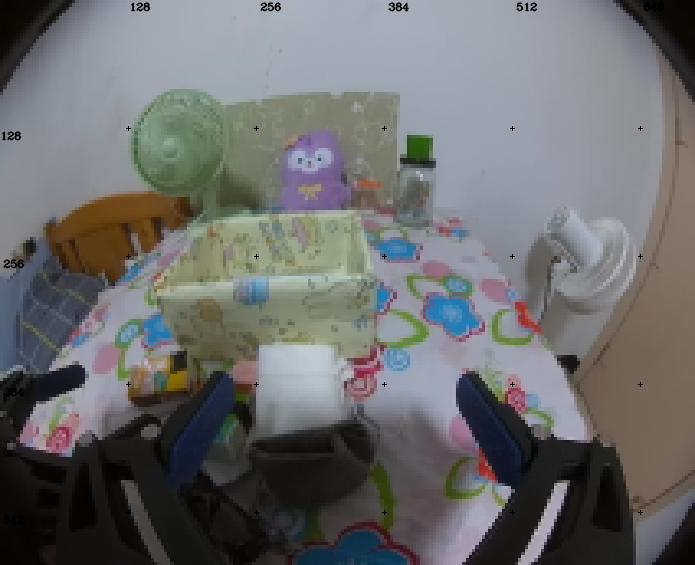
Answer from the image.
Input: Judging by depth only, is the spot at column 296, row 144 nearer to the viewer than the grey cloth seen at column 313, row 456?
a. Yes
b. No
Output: b
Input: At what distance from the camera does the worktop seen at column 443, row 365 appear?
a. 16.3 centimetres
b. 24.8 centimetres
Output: b
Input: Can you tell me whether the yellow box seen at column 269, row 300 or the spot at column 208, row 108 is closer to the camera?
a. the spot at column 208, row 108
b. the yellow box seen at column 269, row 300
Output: b
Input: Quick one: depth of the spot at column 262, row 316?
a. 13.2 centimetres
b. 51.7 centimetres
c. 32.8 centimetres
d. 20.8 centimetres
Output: d
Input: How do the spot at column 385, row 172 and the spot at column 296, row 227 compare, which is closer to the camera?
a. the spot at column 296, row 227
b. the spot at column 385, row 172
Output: a
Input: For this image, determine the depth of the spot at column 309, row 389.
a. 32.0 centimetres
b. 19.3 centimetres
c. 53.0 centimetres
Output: b
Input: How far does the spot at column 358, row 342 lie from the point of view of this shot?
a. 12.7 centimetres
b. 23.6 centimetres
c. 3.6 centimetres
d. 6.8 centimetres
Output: b
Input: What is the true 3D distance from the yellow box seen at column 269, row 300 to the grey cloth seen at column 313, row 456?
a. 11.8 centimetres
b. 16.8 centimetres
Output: a
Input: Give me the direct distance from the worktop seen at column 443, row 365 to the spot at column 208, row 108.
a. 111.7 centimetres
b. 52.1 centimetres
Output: b
